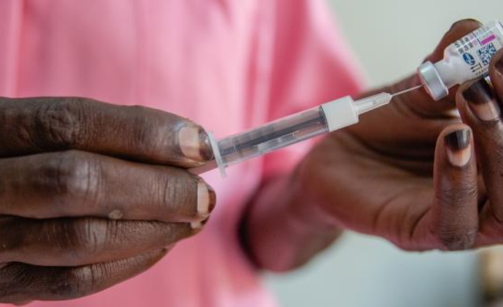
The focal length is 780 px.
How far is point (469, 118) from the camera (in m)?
0.232
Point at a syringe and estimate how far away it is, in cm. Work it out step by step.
Pixel: (290, 131)
Opposite edges: (190, 170), (420, 85)
Apparent size = √((420 - 190)² + (170 - 85)²) = 245 px
Real size ≈ 7.9 cm
Depth = focal length × real size / apparent size = 780 × 7.9 / 245 = 25.2 cm
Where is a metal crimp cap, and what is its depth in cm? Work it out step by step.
Pixel: (432, 81)
Opposite edges: (422, 64), (442, 97)
Apparent size = √((442 - 422)² + (97 - 64)²) = 39 px
Real size ≈ 1.2 cm
Depth = focal length × real size / apparent size = 780 × 1.2 / 39 = 24.0 cm
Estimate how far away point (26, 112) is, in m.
0.213
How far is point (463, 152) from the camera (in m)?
0.225
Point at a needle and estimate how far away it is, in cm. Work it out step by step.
Pixel: (407, 90)
Opposite edges: (391, 95), (422, 85)
Apparent size = √((422 - 391)² + (95 - 85)²) = 33 px
Real size ≈ 1.1 cm
Depth = focal length × real size / apparent size = 780 × 1.1 / 33 = 26.0 cm
